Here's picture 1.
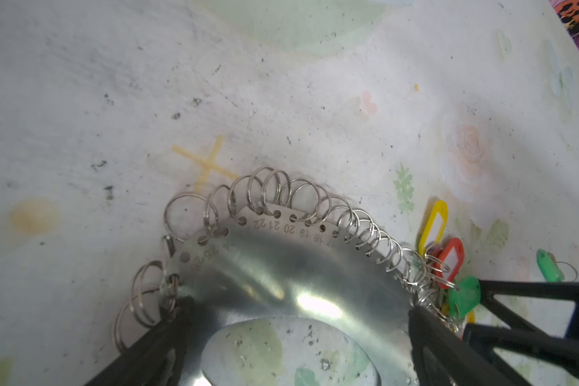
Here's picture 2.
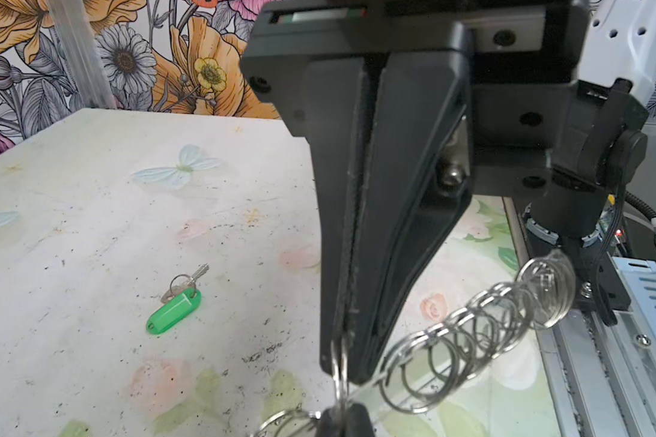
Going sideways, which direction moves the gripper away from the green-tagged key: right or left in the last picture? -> right
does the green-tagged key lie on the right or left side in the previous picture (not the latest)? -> right
